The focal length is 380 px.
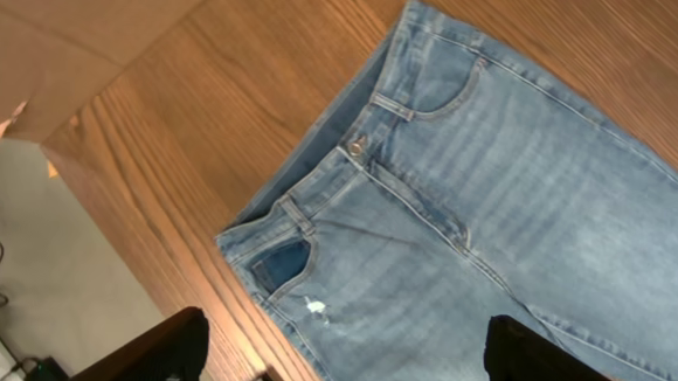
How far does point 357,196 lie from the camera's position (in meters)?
0.443

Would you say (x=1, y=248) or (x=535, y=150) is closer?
(x=535, y=150)

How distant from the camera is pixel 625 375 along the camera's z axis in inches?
15.81

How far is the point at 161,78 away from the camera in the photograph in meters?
0.480

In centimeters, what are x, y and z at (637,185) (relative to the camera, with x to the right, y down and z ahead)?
(33.3, -0.6, 41.0)

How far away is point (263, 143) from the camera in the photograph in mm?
460

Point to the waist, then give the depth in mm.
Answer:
[360,159], 446 mm

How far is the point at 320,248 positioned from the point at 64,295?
144.2 centimetres

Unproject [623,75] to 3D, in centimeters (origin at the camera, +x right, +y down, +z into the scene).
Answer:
(32.2, -13.0, 41.8)

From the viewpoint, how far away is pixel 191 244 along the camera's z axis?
1.524ft

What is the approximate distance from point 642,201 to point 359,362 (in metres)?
0.366

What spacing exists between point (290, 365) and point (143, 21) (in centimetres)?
44.1

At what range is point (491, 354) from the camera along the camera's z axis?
0.302 feet

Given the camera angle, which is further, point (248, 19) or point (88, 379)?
point (248, 19)

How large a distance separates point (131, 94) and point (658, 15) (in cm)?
63.0

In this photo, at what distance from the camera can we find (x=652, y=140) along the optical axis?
1.348ft

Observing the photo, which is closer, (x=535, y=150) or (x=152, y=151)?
(x=535, y=150)

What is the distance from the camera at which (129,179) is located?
0.478m
